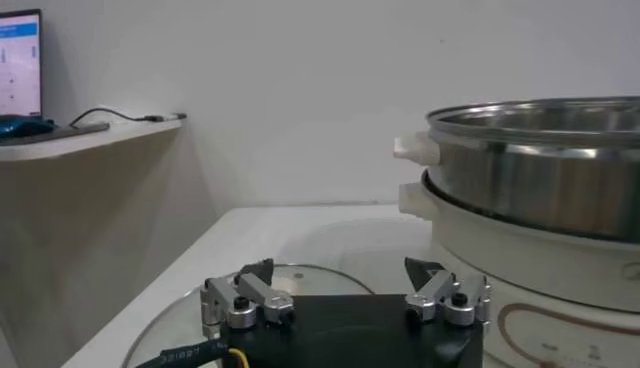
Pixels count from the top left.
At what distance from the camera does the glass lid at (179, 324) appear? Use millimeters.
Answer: Around 397 millimetres
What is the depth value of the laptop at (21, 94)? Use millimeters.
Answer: Around 725 millimetres
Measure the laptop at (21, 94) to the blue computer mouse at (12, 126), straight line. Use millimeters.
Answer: Around 311 millimetres
